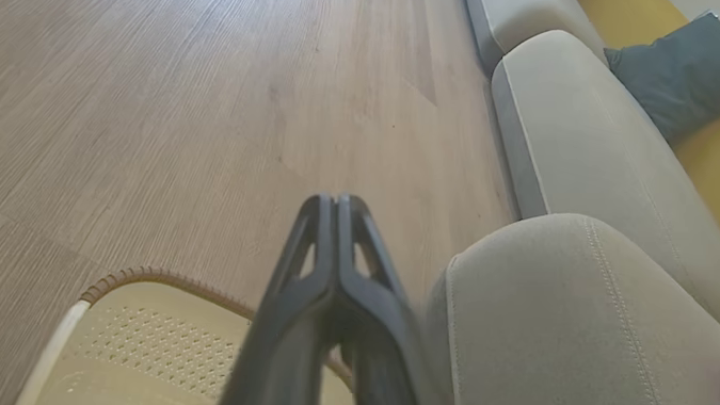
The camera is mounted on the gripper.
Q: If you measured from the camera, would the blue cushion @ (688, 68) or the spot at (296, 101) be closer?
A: The spot at (296, 101).
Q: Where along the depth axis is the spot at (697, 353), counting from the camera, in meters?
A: 0.609 m.
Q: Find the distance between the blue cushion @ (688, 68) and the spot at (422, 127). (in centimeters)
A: 105.5 cm.
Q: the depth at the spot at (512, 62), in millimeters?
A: 1694 mm.
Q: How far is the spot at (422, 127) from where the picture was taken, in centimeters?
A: 128.4 cm.
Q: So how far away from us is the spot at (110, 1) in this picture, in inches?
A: 28.8 in.
